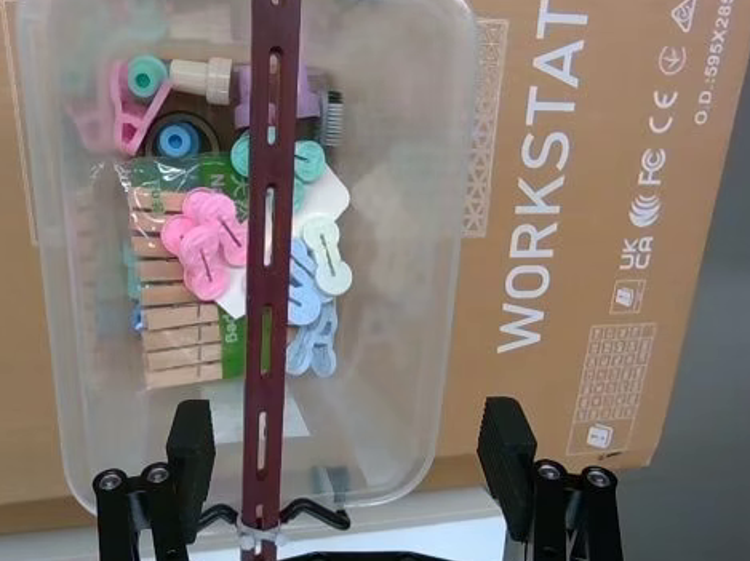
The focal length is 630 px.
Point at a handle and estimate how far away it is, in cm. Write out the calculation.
Pixel: (263, 258)
Endpoints: (247, 251), (290, 253)
Size in pixels = √((290 - 247)² + (253 - 251)²) = 43 px
Actual size ≈ 1.8 cm
Distance = focal length × actual size / size in pixels = 630 × 1.8 / 43 = 26.4 cm
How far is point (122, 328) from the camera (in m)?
0.416
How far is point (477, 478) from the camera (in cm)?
55.4
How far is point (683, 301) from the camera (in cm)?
52.7
